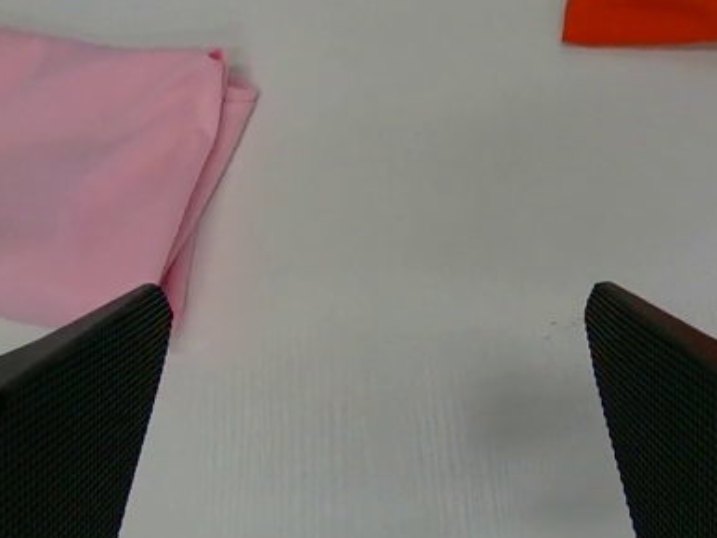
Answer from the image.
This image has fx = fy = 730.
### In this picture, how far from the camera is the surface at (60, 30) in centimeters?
From the lens, the surface at (60, 30) is about 49.2cm away.

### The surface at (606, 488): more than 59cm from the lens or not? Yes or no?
No

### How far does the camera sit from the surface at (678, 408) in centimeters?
In this image, the depth of the surface at (678, 408) is roughly 10.7cm.

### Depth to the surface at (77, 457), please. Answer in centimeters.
In camera coordinates, the surface at (77, 457) has a depth of 11.0cm.

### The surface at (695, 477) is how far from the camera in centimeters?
Seen from the camera, the surface at (695, 477) lies at a depth of 10.2cm.

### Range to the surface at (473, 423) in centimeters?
The range from the camera to the surface at (473, 423) is 36.1cm.

